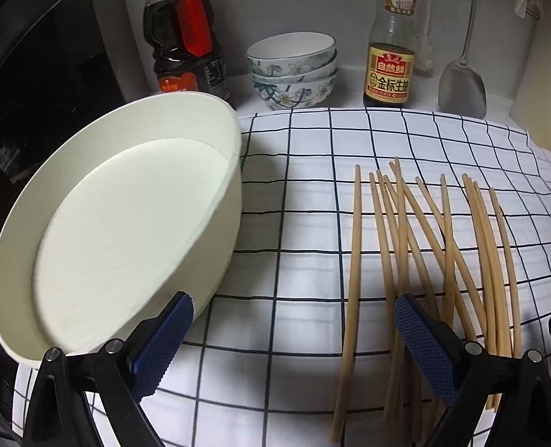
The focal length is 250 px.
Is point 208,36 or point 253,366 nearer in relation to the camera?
point 253,366

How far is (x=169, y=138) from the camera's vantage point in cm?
27.5

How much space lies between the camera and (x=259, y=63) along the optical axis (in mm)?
253

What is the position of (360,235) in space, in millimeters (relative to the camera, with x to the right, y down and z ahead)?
(69, 10, 196)

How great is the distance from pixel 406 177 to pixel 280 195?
0.131 metres

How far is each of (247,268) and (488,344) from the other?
19.9cm

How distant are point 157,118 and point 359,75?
0.308 metres

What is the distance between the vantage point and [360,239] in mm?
193

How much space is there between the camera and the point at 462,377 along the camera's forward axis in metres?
0.049

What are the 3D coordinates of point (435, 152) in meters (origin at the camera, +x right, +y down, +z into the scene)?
(0.188, -0.085, 0.247)

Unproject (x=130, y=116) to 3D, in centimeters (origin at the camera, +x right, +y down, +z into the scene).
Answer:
(-18.1, -13.0, 25.4)

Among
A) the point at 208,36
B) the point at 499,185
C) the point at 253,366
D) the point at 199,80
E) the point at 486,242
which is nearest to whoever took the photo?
the point at 253,366

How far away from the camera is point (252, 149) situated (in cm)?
27.5

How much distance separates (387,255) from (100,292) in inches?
9.07

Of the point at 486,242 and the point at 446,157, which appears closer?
the point at 486,242

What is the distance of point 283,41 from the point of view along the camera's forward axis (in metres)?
0.291

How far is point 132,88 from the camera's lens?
0.328 m

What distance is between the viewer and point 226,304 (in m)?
0.173

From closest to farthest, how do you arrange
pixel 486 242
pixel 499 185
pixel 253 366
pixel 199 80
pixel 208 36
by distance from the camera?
pixel 253 366 → pixel 486 242 → pixel 499 185 → pixel 208 36 → pixel 199 80

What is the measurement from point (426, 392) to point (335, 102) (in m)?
0.365

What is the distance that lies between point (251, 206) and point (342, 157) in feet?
0.364

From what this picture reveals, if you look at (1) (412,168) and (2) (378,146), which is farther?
(2) (378,146)

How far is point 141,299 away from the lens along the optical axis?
0.093 m
